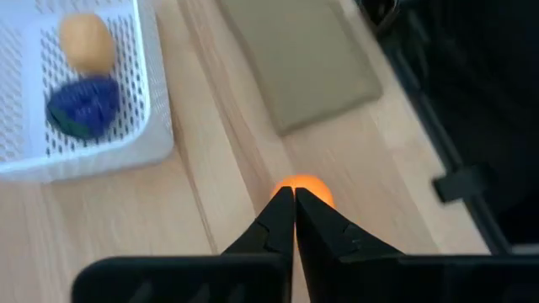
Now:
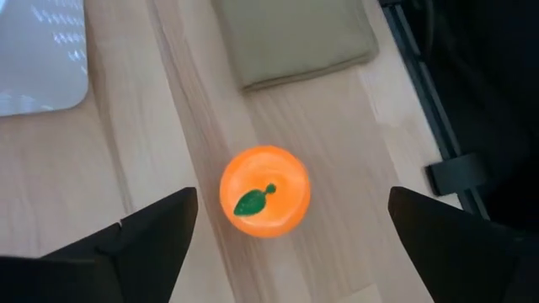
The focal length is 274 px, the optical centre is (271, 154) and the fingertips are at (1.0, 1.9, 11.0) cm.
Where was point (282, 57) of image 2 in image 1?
[308, 105]
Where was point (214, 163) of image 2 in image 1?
[262, 190]
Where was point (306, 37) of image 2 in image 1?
[324, 87]
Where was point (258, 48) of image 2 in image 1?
[289, 101]
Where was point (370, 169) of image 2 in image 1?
[385, 186]
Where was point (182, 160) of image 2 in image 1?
[240, 190]
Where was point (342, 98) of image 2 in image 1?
[356, 131]
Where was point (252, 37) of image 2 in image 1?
[284, 93]
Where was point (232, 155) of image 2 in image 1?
[274, 183]
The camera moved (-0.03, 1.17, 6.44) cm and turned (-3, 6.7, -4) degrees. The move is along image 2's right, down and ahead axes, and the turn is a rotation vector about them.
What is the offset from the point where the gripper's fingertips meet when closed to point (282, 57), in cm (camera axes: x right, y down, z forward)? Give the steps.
Match in image 1: (308, 105)
Lens distortion: small
Without the rotation = (308, 105) rotated by (3, -6.7, 4) degrees = (280, 92)
Disparity in y = 92 − 57 = 35 px
Pixels from centre = 92 − 154 = -62 px
Depth = (focal length × move down − pixels from centre × move ahead) / disparity = (274 × 1.17 − (-62) × 6.44) / 35 = (320.58 − (-399.28)) / 35 = 719.86 / 35 = 20.6 cm
Right of the camera = (x − centre x) × depth / focal length = (282 − 271) × 20.6 / 274 = 0.8 cm
Down from the camera = (y − centre y) × depth / focal length = (57 − 154) × 20.6 / 274 = -7.3 cm
From the fingertips = (right, down, depth) − fingertips = (0.8, -7.3, 20.6) − (1.0, 1.9, 11.0) = (-0.2, -9.2, 9.6) cm
Between the fingers? no
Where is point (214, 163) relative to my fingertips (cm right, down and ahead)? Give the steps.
Match in image 1: (262, 190)
Lens distortion: small
Without the rotation = (262, 190) rotated by (3, -6.7, 4) degrees = (228, 174)
Disparity in x = 228 − 214 = 14 px
Pixels from centre = 228 − 271 = -43 px
Depth = (focal length × move right − pixels from centre × move ahead) / disparity = (274 × (-0.03) − (-43) × 6.44) / 14 = (-8.22 − (-276.92)) / 14 = 268.7 / 14 = 19.2 cm
Right of the camera = (x − centre x) × depth / focal length = (214 − 271) × 19.2 / 274 = -4.0 cm
Down from the camera = (y − centre y) × depth / focal length = (163 − 154) × 19.2 / 274 = 0.6 cm
From the fingertips = (right, down, depth) − fingertips = (-4.0, 0.6, 19.2) − (1.0, 1.9, 11.0) = (-5.0, -1.3, 8.2) cm
Between the fingers? no
